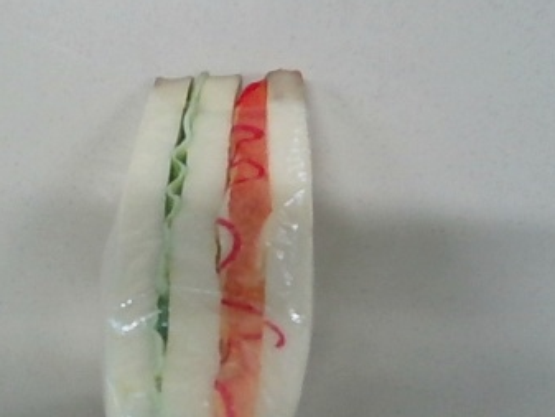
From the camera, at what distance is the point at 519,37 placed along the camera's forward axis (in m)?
0.21

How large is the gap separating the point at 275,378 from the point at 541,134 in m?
0.13

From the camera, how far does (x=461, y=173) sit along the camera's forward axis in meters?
0.21

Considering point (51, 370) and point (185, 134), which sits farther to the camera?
point (51, 370)

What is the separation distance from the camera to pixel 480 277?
0.22 meters

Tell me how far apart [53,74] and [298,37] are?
77 mm

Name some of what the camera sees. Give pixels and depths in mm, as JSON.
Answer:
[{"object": "sandwich", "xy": [209, 310], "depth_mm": 147}]

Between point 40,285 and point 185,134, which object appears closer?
point 185,134

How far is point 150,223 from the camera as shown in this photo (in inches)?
6.22

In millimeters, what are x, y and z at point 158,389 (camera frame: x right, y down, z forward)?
(-26, 40, 137)

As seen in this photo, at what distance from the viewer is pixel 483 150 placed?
0.697 ft

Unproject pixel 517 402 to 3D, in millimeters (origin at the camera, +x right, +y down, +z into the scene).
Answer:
(87, 70, 230)

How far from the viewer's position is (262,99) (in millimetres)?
189

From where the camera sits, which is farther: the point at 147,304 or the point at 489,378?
the point at 489,378

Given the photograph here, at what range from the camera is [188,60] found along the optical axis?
201 mm

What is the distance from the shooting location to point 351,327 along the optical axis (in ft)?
0.72

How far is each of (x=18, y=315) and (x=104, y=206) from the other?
49 millimetres

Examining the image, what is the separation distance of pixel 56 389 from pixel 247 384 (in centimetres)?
10.8
